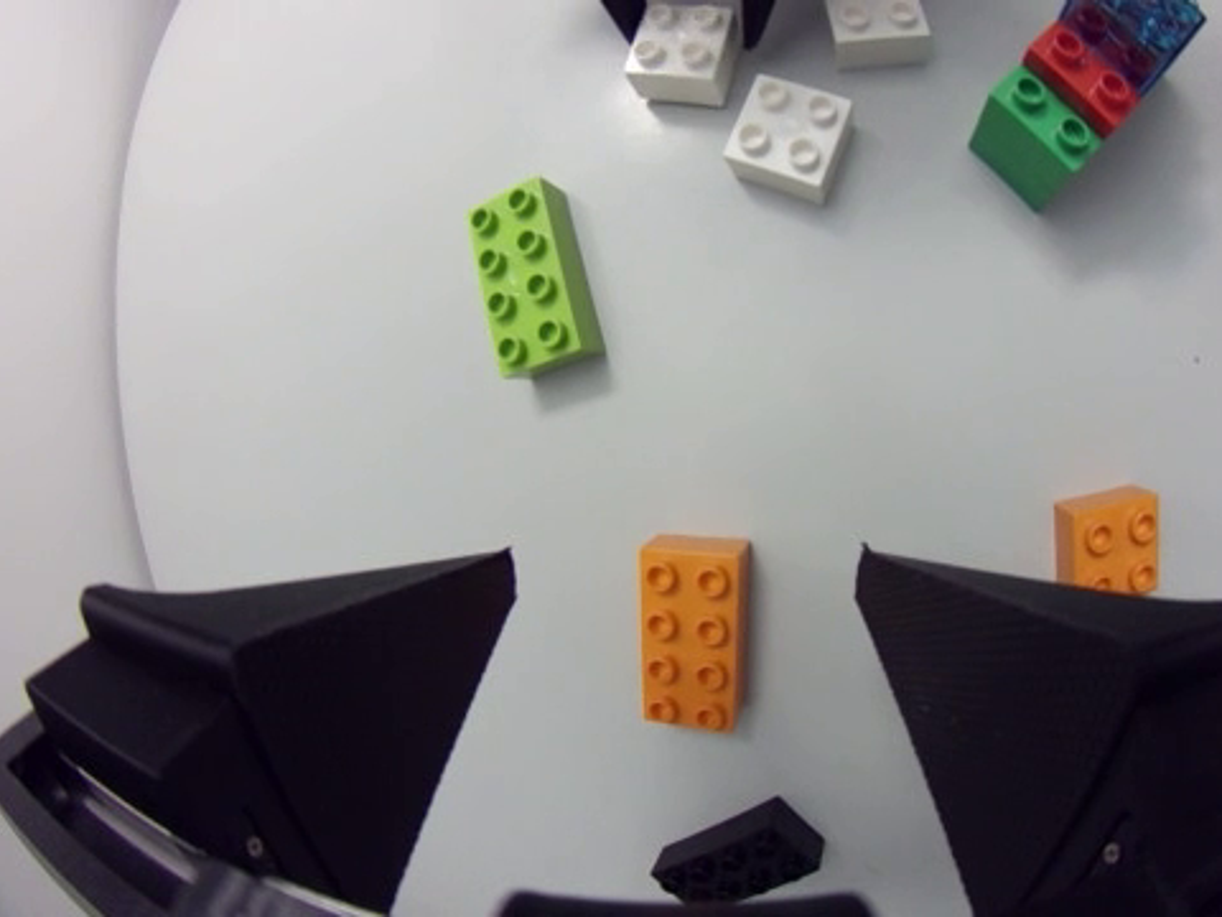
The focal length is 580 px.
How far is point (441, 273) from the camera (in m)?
0.214
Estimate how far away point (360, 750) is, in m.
0.057
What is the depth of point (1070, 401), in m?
0.151
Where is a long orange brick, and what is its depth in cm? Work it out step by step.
Location: (696, 632)
Edges: (639, 631), (744, 636)
Size in the image = √((744 - 639)² + (636 - 631)²) = 105 px
True size ≈ 3.2 cm
Depth = focal length · true size / size in the image = 580 · 3.2 / 105 = 17.7 cm
